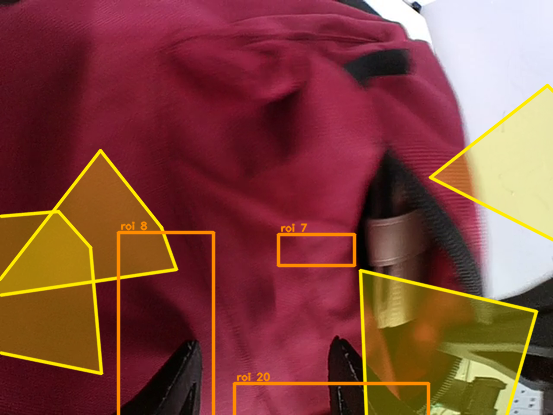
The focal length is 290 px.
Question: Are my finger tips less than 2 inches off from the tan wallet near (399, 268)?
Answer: no

